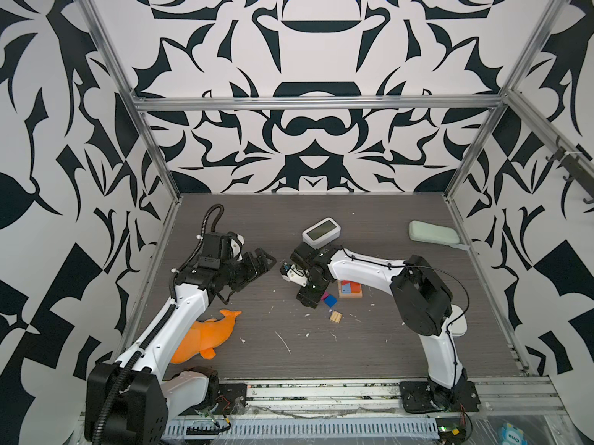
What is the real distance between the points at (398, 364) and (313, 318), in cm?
27.0
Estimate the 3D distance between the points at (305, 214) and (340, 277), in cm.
52.9
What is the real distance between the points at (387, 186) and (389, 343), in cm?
66.6
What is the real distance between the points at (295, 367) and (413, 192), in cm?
88.3
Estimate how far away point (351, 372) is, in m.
0.799
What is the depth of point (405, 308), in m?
0.537
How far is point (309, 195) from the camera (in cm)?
124.1
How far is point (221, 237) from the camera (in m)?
0.649
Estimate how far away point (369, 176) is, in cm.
121.9
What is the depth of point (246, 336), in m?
0.864
